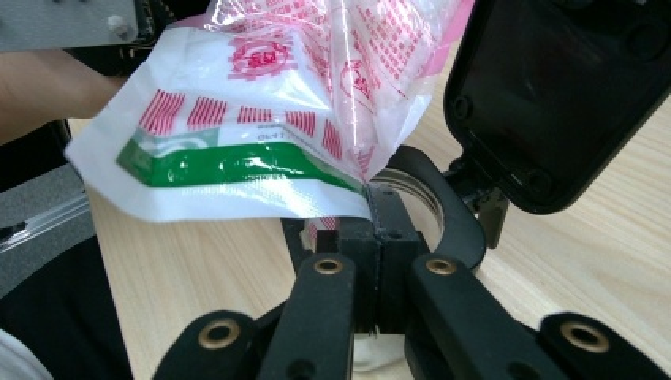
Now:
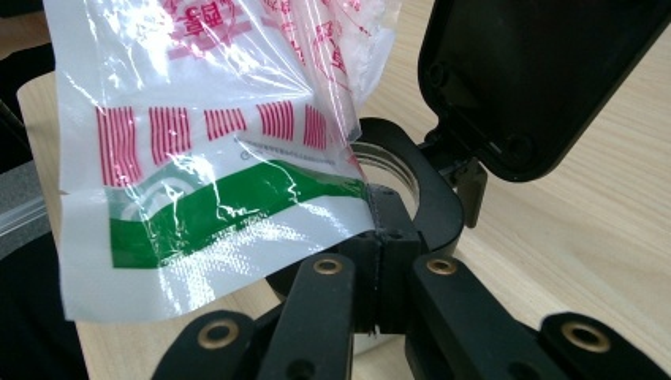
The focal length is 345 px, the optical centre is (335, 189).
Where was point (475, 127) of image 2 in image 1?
[497, 159]
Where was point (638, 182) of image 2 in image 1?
[663, 206]
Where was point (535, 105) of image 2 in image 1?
[554, 145]
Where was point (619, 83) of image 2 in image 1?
[631, 133]
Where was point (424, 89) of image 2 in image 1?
[450, 120]
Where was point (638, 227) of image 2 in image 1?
[662, 251]
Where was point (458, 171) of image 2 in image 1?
[480, 199]
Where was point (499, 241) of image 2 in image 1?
[519, 261]
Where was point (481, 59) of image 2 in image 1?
[504, 98]
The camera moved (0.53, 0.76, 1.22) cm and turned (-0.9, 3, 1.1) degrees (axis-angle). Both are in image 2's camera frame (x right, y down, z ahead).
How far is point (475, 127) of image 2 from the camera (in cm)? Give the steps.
Match in image 1: (497, 159)
Lens distortion: small
With the camera's turn undone = (497, 159) rotated by (0.9, -3, -1.1) degrees = (475, 151)
Parallax in y = 151 - 127 = 24 px
Pixels from centre = 151 - 189 = -38 px
Depth = (focal length * move down - pixels from centre * move ahead) / parallax = (345 * 0.76 - (-38) * 1.22) / 24 = (262.2 - (-46.36)) / 24 = 308.56 / 24 = 12.9 cm
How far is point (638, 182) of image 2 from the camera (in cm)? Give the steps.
Match in image 1: (663, 206)
Lens distortion: small
With the camera's turn undone = (663, 206) rotated by (0.9, -3, -1.1) degrees = (630, 194)
Parallax in y = 194 - 182 = 12 px
Pixels from centre = 194 - 189 = 5 px
Depth = (focal length * move down - pixels from centre * move ahead) / parallax = (345 * 0.76 - 5 * 1.22) / 12 = (262.2 - 6.1) / 12 = 256.1 / 12 = 21.3 cm
